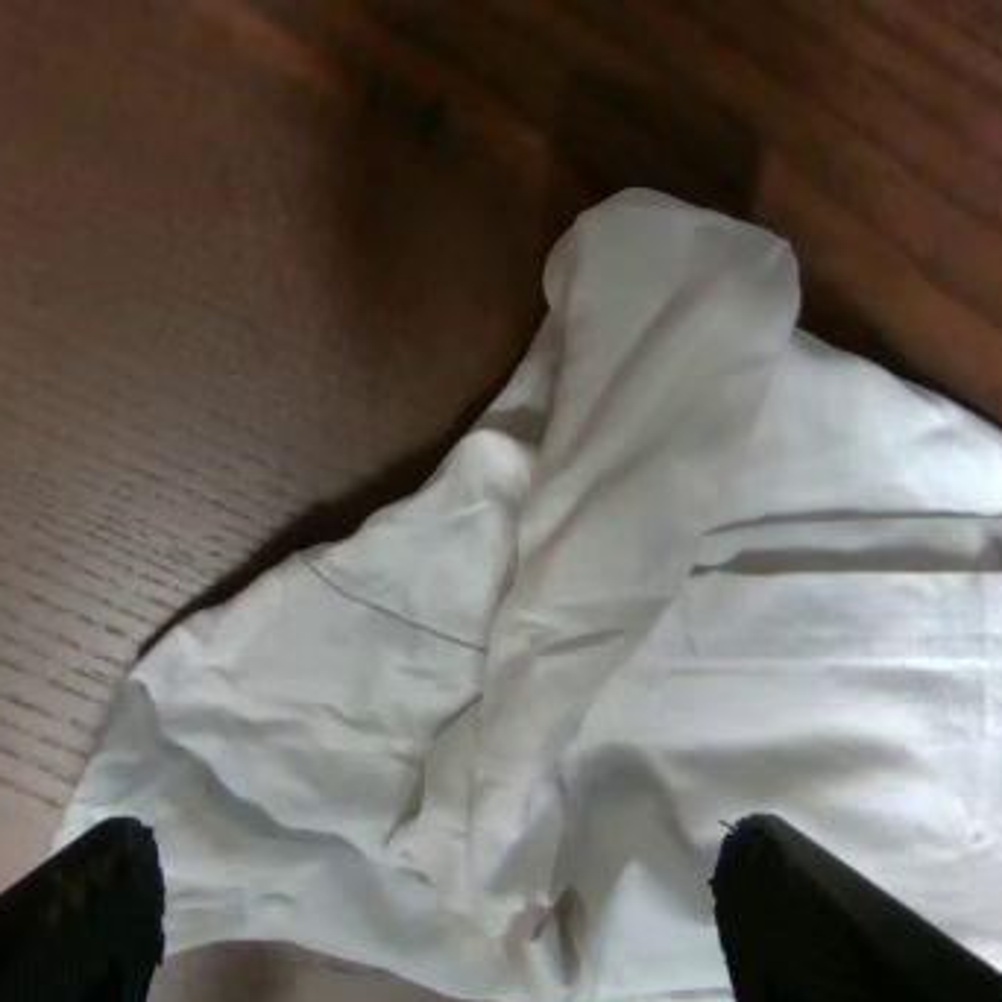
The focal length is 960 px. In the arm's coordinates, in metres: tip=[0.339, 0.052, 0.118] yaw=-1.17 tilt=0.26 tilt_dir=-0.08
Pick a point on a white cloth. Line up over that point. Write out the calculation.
White cloth: at (739, 596)
Spot straight below the gripper: (377, 566)
Error right in the picture ≈ 0.080 m
Error up in the picture ≈ -0.008 m
Picture right, in the arm's axes = (cos(yaw), sin(yaw)) = (cos(-1.17), sin(-1.17)) = (0.390, -0.921)
Picture up, in the arm's axes = (-sin(yaw), cos(yaw)) = (0.921, 0.390)
Move = error right · picture right + error up · picture up = 0.080 · (0.390, -0.921) + (-0.008) · (0.921, 0.390) = (0.024, -0.077) m
Target = tip + move = (0.339, 0.052) + (0.024, -0.077) = (0.363, -0.025) m
Length of the move = √(0.024² + (-0.077)²) = 0.081 m
Lined up already (within 0.02 m)? 0.081 ≥ 0.02, so no
